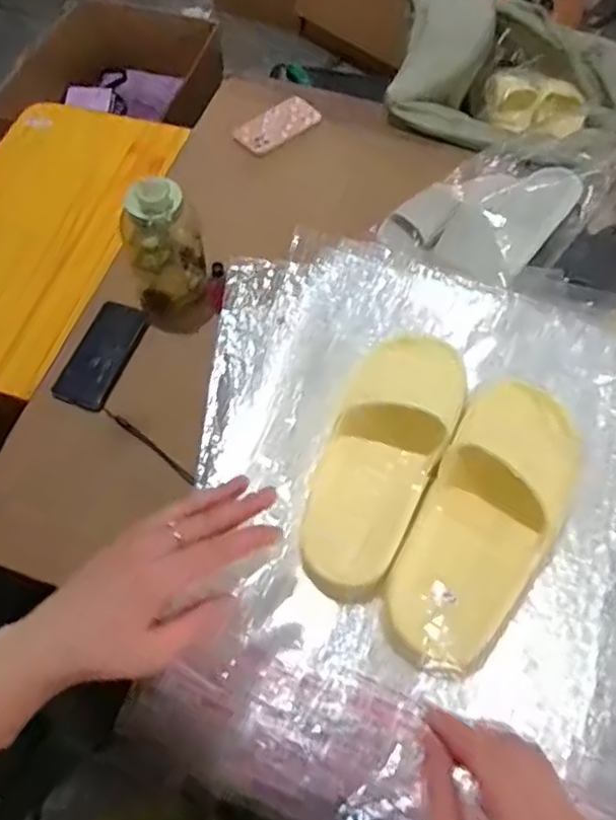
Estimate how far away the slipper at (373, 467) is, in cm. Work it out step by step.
Opposite edges: (431, 337), (319, 589)
Actual size across the view ≈ 23.3 cm
Apparent size = √((431 - 319)² + (589 - 337)²) = 276 px
Focal length ≈ 630 px
Depth = focal length · actual size / apparent size = 630 · 23.3 / 276 = 53.2 cm
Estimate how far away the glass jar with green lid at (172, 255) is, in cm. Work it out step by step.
Opposite edges: (145, 178), (189, 334)
Actual size across the view ≈ 22.4 cm
Apparent size = √((189 - 145)² + (334 - 178)²) = 162 px
Depth = focal length · actual size / apparent size = 630 · 22.4 / 162 = 87.1 cm
